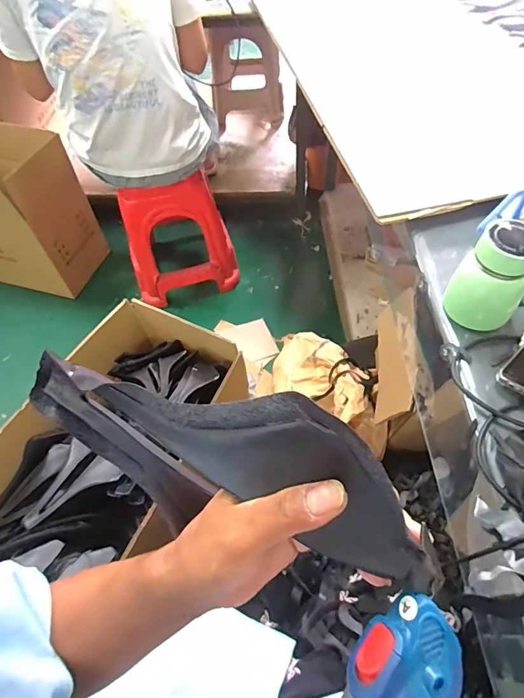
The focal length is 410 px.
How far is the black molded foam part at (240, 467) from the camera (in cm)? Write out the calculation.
Opposite edges: (33, 403), (395, 491)
True span: about 21.2 cm
Span in pixels = sqrt((395 - 33)^2 + (491 - 403)^2) = 373 px
Depth = focal length * true span / span in pixels = 410 * 21.2 / 373 = 23.3 cm
